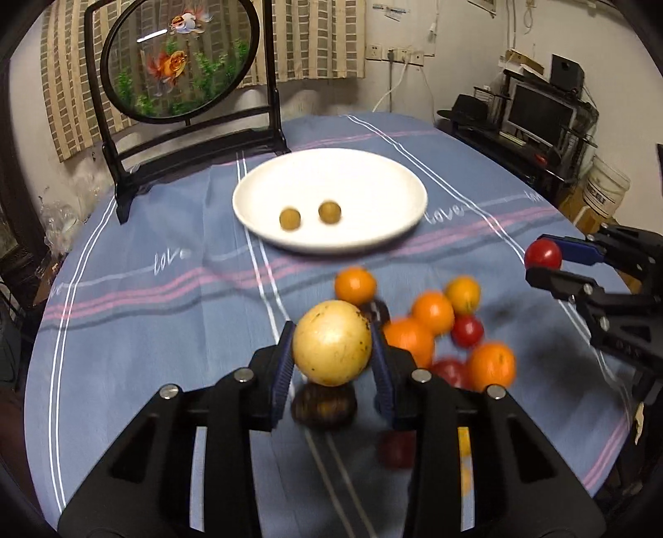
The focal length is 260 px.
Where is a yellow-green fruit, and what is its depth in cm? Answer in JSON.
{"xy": [332, 335], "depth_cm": 9.3}
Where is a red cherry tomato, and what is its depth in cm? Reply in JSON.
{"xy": [544, 253], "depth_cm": 12.6}
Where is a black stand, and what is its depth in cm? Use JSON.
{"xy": [134, 182], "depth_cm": 37.7}
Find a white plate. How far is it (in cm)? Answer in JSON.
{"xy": [381, 198], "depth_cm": 34.5}
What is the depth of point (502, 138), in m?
0.88
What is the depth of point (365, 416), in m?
0.16
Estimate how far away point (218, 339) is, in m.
0.20
